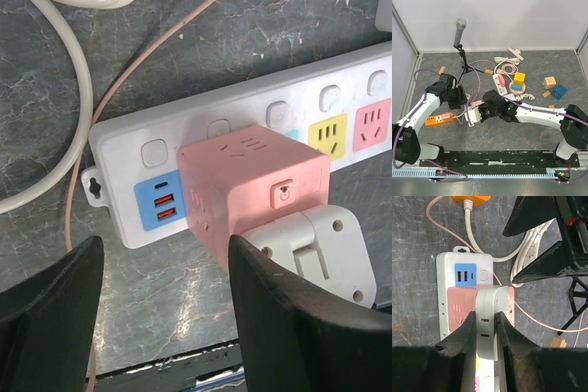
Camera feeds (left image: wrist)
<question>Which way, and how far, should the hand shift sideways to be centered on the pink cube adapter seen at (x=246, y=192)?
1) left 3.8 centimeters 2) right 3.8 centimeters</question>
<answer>2)</answer>
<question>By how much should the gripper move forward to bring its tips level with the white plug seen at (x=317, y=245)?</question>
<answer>1.3 centimeters</answer>
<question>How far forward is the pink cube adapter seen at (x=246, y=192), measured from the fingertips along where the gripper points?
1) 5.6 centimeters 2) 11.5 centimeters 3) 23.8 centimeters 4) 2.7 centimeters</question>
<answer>4)</answer>
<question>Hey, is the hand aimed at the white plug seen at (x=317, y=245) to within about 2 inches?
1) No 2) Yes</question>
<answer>1)</answer>
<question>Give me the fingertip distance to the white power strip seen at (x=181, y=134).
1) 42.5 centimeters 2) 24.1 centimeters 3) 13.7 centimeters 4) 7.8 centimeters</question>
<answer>4)</answer>
